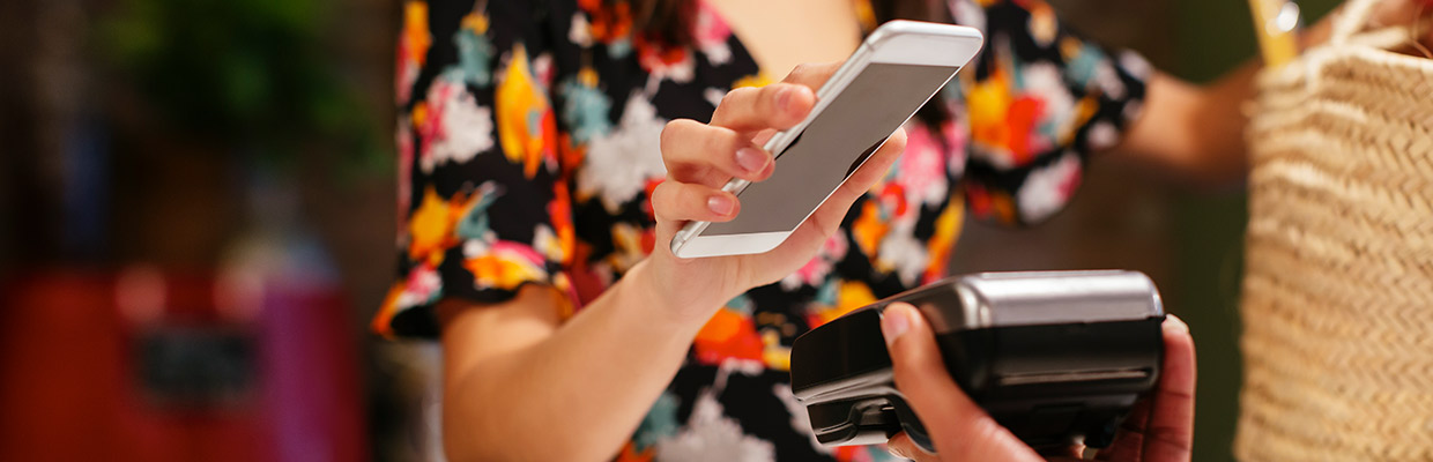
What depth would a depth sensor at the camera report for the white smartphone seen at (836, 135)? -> 46.8 cm.
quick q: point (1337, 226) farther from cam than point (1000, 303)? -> Yes.
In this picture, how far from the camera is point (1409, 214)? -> 61.7 cm.
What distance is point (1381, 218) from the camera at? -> 63.1 cm.
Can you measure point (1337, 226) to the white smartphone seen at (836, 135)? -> 33.3 cm.
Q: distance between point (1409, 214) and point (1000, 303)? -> 31.9 cm.
